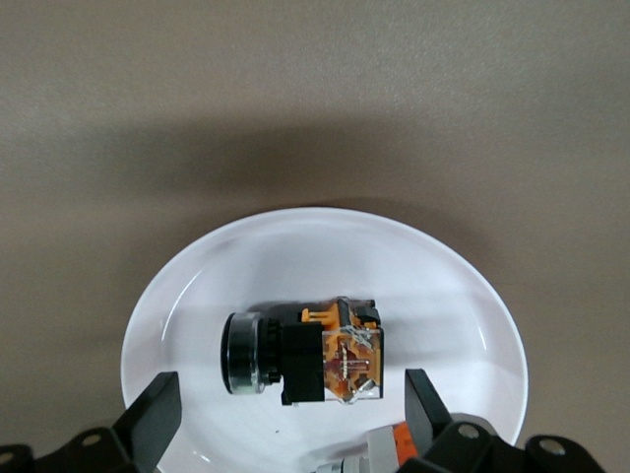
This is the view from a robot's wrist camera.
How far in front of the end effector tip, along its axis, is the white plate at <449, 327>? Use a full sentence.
Along where the gripper points, the separation between its tips and the white plate at <449, 327> is 0.012 m.

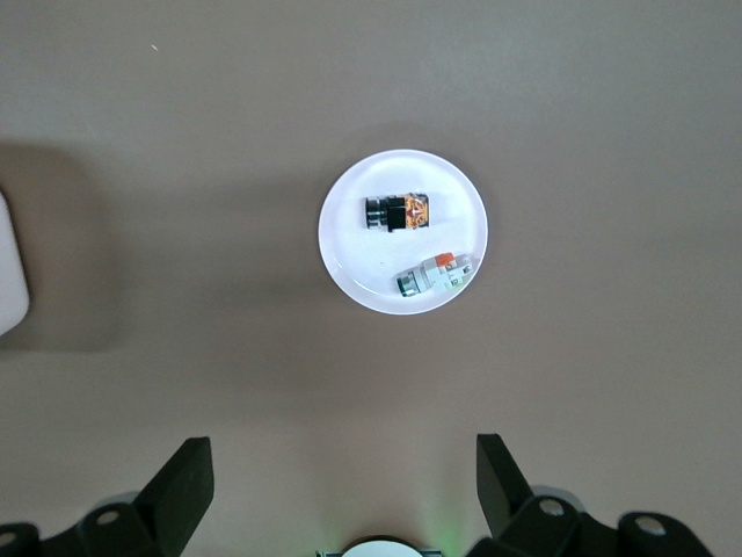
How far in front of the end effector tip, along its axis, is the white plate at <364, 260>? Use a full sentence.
Along where the gripper points, the separation between its tips and the white plate at <364, 260> is 0.358 m.

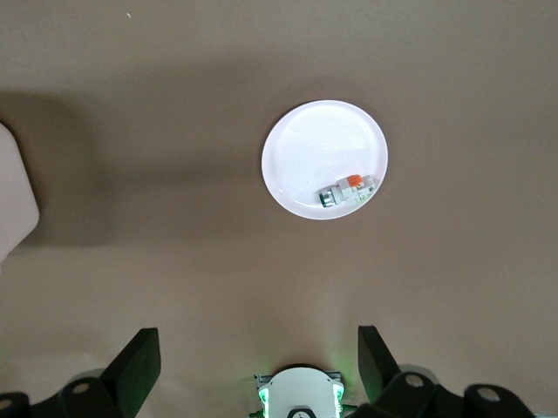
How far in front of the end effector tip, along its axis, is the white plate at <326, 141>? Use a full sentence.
Along where the gripper points, the separation between its tips and the white plate at <326, 141> is 0.344 m.

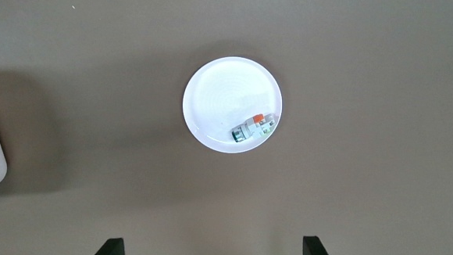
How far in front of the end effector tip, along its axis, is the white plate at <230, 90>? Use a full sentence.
Along where the gripper points, the separation between its tips and the white plate at <230, 90> is 0.411 m.

